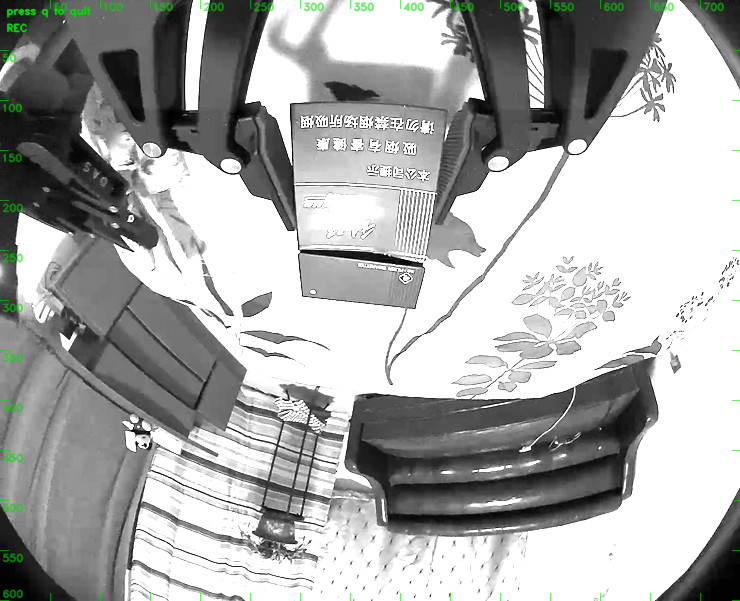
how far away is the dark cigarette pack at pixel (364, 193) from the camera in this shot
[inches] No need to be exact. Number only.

4

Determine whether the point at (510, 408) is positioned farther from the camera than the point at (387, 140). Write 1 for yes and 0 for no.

1

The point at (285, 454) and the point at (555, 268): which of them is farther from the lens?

point at (285, 454)

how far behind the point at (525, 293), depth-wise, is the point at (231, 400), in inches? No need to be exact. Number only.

55

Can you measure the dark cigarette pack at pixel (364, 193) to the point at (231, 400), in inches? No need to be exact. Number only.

75

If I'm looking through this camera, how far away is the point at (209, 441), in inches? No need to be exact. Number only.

64

